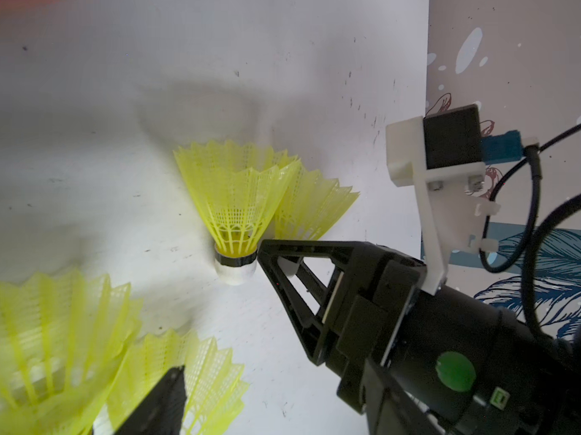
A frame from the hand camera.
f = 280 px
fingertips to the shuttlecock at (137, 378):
9 centimetres
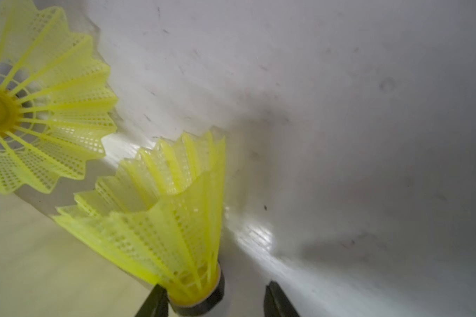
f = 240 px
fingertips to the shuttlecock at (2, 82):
13 centimetres
